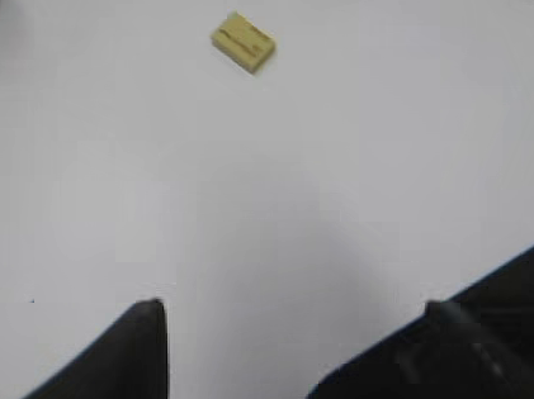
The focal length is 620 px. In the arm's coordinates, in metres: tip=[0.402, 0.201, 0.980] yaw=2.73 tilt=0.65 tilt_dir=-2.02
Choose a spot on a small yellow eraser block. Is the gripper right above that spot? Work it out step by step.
Small yellow eraser block: pixel (236, 37)
Where the gripper would land: (271, 359)
Offset right in the picture: about -0.022 m
Offset up in the picture: about 0.174 m
Picture right, in the arm's axes = (cos(yaw), sin(yaw)) = (cos(2.73), sin(2.73)) = (-0.916, 0.400)
Picture up, in the arm's axes = (-sin(yaw), cos(yaw)) = (-0.400, -0.916)
Move = offset right * picture right + offset up * picture up = -0.022 * (-0.916, 0.400) + 0.174 * (-0.400, -0.916) = (-0.049, -0.168) m
New position = tip + move = (0.402, 0.201) + (-0.049, -0.168) = (0.353, 0.033) m
Length of the move = sqrt((-0.049)^2 + (-0.168)^2) = 0.175 m
Lined up (within 0.02 m)? 0.175 >= 0.02, so no
